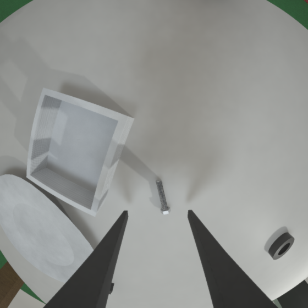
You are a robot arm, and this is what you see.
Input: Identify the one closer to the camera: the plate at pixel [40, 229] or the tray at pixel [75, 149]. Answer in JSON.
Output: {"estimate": "tray"}
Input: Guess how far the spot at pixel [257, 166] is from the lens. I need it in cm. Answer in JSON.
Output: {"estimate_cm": 14.1}
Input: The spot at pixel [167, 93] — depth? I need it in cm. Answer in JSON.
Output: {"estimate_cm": 12.8}
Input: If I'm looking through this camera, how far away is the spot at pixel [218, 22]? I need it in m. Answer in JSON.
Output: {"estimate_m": 0.109}
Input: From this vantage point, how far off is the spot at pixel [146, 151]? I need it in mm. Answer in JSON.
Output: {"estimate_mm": 139}
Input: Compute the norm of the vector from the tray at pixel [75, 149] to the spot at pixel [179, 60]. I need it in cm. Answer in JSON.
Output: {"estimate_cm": 13.8}
